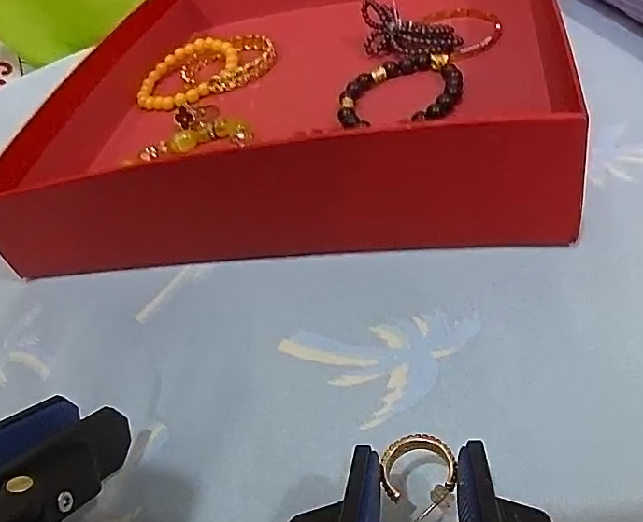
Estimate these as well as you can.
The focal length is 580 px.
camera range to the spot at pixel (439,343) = 16.3 cm
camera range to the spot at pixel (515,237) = 17.6 cm
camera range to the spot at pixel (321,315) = 18.3 cm
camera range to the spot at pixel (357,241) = 19.2 cm
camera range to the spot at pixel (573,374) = 14.4 cm
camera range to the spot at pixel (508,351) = 15.5 cm
